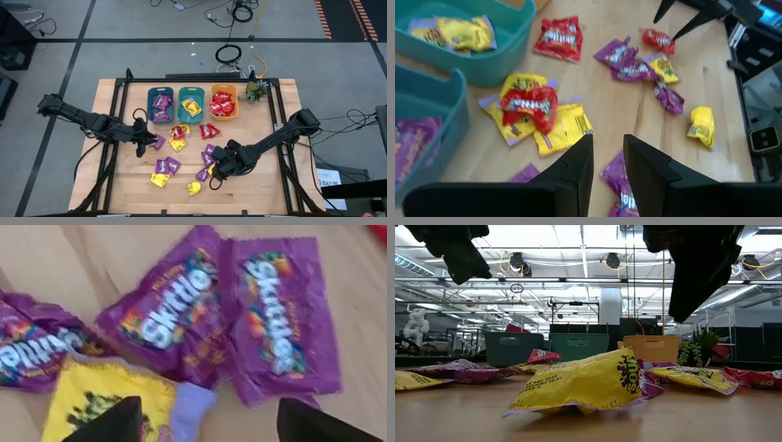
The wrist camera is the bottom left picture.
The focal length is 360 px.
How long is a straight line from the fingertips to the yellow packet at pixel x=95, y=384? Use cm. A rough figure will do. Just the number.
7
